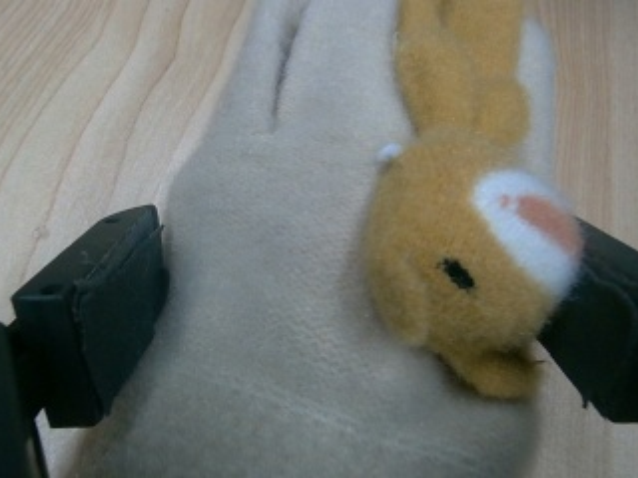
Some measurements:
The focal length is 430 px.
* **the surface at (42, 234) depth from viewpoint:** 112 millimetres.
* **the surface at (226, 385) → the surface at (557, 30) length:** 178 millimetres.
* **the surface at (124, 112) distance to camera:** 133 millimetres.
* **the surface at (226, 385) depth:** 63 millimetres.
